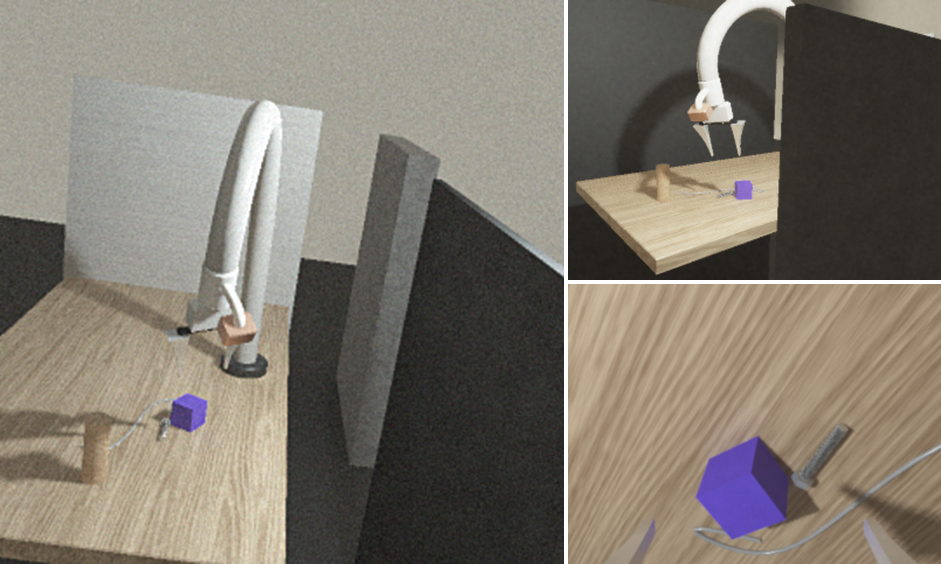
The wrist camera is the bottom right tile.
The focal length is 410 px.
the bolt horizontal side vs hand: Right.
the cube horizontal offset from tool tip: Left: 0.8 cm.
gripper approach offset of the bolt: 12.1 cm.
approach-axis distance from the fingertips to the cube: 9.7 cm.
